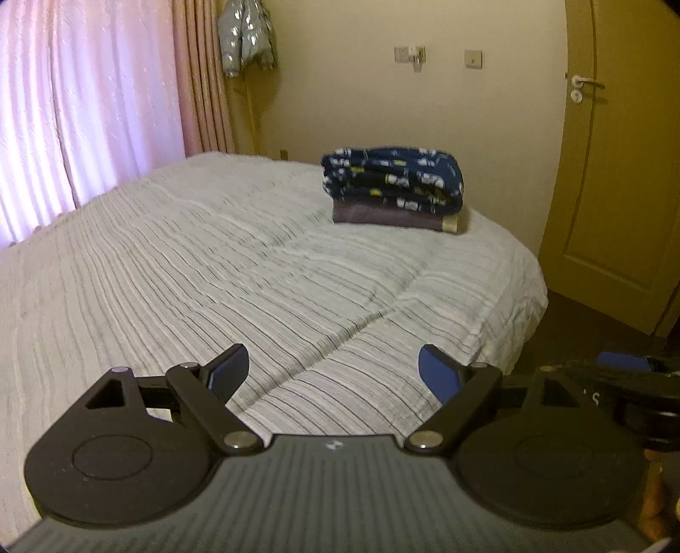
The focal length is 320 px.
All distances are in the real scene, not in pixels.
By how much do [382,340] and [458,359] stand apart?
10.3cm

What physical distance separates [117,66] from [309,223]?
1623 millimetres

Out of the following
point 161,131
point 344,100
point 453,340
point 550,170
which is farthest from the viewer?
point 344,100

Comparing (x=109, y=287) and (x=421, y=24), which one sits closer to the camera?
(x=109, y=287)

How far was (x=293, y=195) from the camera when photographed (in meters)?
0.860

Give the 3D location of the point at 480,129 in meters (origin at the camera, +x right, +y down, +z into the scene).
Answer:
(0.739, -0.702, 1.412)

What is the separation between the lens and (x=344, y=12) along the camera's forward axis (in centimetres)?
150.7

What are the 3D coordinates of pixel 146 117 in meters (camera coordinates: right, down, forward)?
(-1.123, -0.857, 1.438)

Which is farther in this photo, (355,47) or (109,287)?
(355,47)

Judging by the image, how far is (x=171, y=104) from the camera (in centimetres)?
151.9

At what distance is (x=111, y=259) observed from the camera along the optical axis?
2.084 ft

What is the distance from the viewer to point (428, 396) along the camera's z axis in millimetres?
324

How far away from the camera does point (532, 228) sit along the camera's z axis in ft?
4.757

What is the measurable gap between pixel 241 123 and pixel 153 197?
157.3cm

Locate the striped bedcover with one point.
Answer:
(212, 263)

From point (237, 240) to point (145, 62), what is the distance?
1566mm

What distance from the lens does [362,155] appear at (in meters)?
0.709

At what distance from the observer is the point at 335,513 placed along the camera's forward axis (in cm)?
3.9
